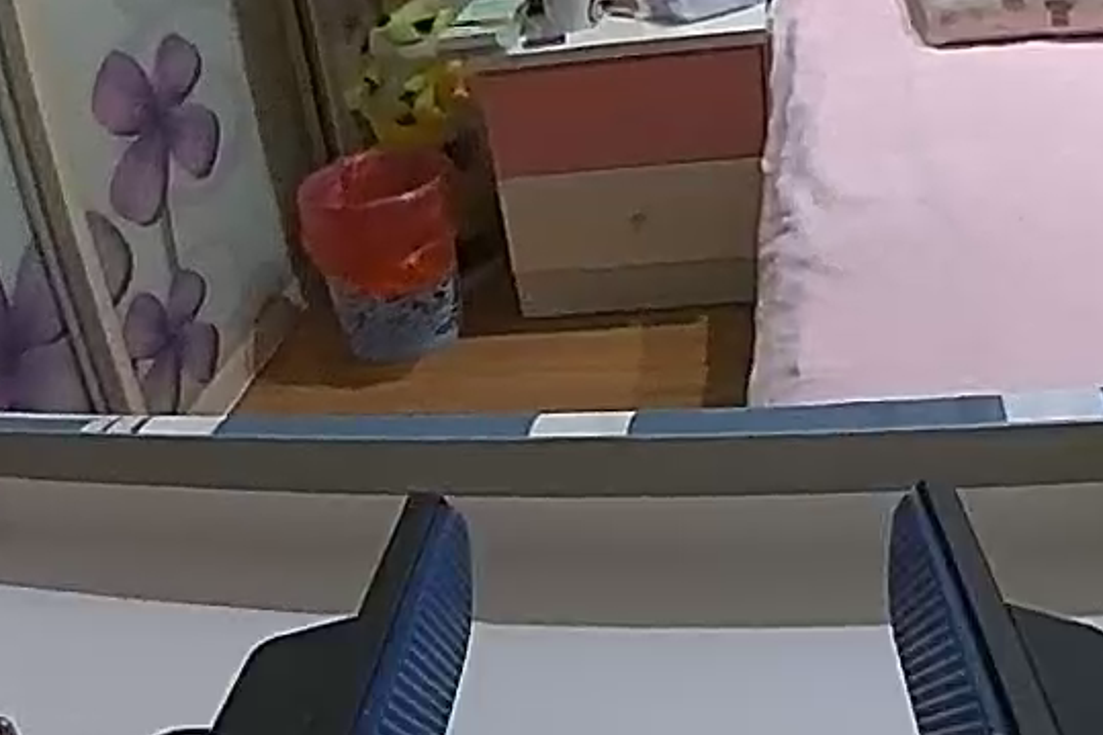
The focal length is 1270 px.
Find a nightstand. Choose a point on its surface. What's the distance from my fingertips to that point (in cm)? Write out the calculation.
Where the fingertips would meet: pixel (693, 552), depth ≈ 12.9 cm
Nightstand: pixel (633, 125), depth ≈ 188.3 cm
Forward = object depth - fingertip depth = 188.3 - 12.9 = 175.4 cm
Right of the fingertips ≈ -7.5 cm
Down from the fingertips ≈ -15.1 cm
Distance = √(forward² + right² + down²) = √(175.4² + (-7.5)² + (-15.1)²) = 176.2 cm
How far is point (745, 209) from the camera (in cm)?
190.5
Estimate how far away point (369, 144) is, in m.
2.199
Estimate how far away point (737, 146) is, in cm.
186.9
